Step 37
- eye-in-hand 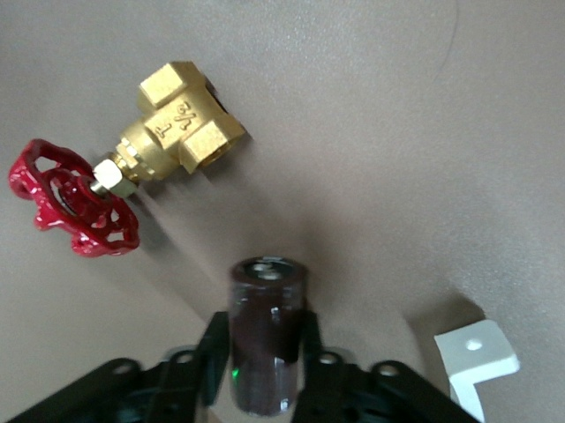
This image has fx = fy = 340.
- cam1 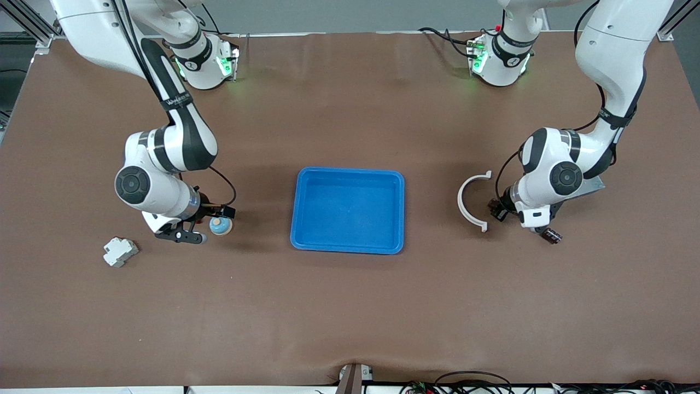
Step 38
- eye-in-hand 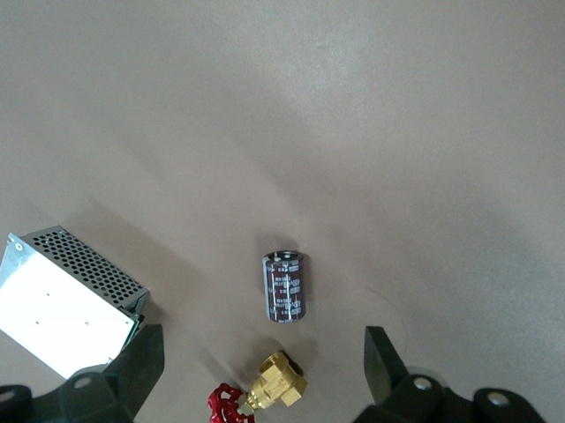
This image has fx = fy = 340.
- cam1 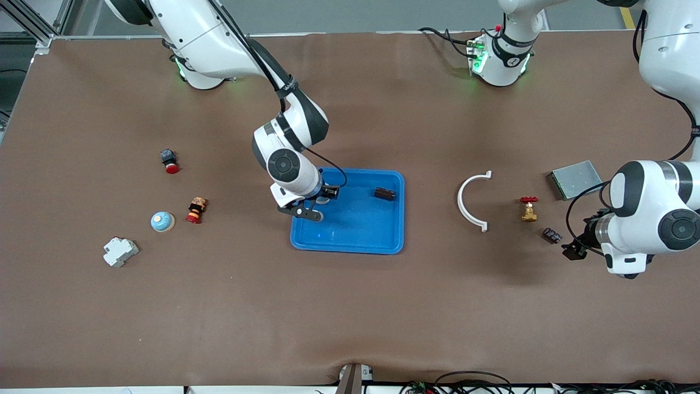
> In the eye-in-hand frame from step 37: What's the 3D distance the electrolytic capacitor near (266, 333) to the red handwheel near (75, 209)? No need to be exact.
0.08 m
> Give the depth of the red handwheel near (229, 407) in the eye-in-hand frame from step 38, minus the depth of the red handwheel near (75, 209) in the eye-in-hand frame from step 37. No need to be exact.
0.15 m
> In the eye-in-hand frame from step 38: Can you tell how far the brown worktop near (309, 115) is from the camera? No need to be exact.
0.24 m
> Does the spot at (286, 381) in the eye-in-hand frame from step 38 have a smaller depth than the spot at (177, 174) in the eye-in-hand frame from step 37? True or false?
False
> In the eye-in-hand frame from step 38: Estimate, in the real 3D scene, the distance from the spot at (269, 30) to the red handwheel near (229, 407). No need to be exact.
0.29 m
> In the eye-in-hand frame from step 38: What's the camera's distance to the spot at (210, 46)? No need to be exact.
0.25 m
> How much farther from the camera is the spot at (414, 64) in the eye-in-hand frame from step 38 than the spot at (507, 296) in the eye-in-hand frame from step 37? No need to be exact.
0.08 m
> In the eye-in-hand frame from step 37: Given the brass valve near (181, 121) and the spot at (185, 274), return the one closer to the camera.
The brass valve near (181, 121)
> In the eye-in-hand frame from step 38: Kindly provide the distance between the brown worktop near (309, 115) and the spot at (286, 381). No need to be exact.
0.20 m
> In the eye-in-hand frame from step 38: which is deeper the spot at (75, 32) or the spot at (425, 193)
The spot at (75, 32)
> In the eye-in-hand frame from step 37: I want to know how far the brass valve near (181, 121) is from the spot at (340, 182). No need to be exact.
0.07 m
